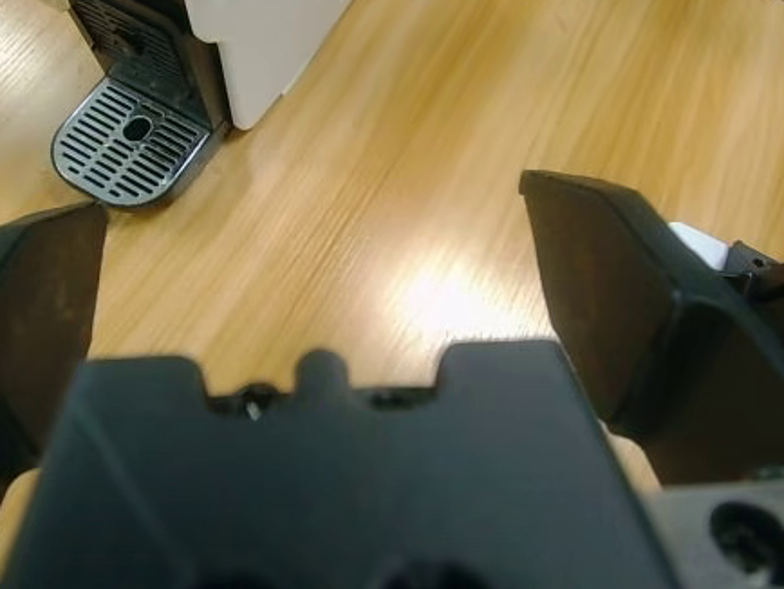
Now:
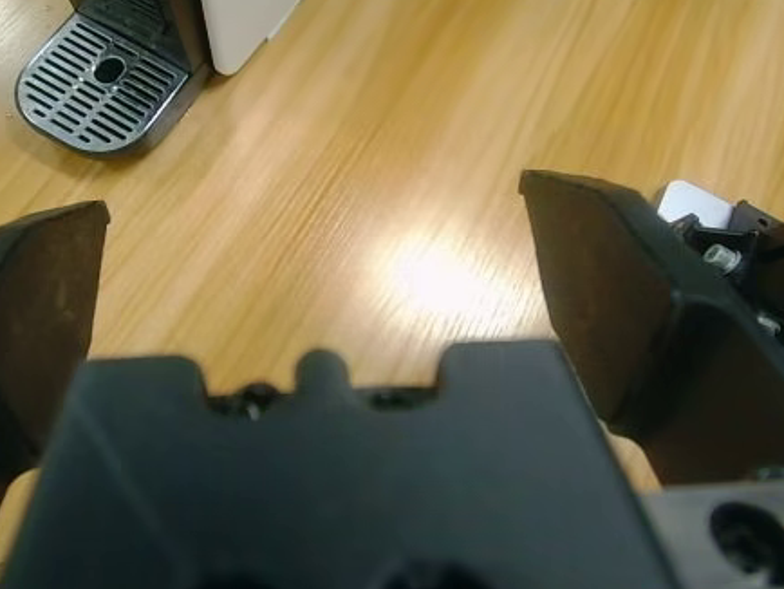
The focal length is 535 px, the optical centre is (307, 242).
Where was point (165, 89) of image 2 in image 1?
[188, 145]
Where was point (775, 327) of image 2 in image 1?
hidden
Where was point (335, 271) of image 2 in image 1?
[348, 313]
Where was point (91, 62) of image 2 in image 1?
[120, 122]
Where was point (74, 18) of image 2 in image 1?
[105, 82]
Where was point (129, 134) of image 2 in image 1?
[155, 188]
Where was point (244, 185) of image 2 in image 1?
[262, 231]
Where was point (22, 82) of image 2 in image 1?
[58, 141]
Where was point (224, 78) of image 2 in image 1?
[242, 132]
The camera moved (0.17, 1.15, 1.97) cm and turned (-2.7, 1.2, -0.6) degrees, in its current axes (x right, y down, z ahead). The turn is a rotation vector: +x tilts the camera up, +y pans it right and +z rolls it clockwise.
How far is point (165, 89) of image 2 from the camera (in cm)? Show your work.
Match in image 1: (188, 145)
Lens distortion: small
Corrected for the turn = (188, 145) rotated by (2.7, -1.2, 0.6) degrees = (176, 117)
Parallax in y = 117 - 89 = 28 px
Pixels from centre = 117 - 242 = -125 px
Depth = (focal length · move down - pixels from centre · move ahead) / parallax = (535 · 1.15 - (-125) · 1.97) / 28 = (615.25 - (-246.25)) / 28 = 861.5 / 28 = 30.8 cm
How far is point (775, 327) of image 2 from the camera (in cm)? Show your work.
Match in image 1: hidden, so can't triangulate
Depth by eye ≈ 27.4 cm
